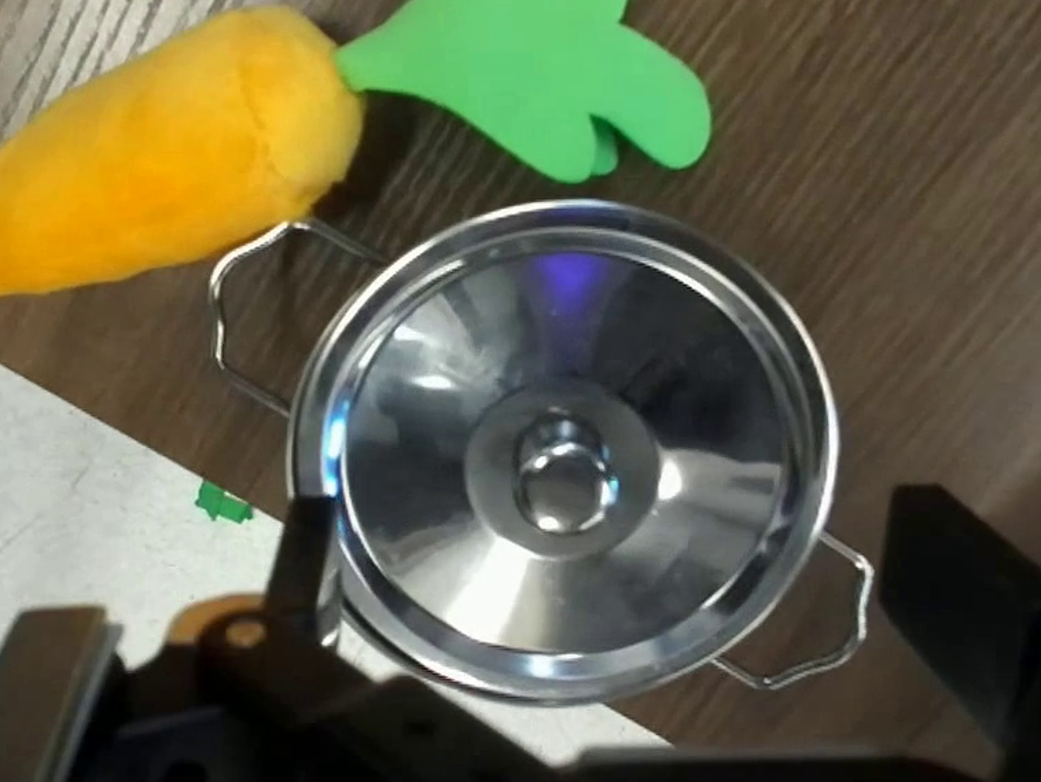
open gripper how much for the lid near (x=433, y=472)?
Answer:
102 millimetres
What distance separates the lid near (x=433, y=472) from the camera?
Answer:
193 millimetres
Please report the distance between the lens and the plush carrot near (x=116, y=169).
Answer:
173 millimetres
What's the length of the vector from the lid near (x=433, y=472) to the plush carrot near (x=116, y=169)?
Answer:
78 millimetres
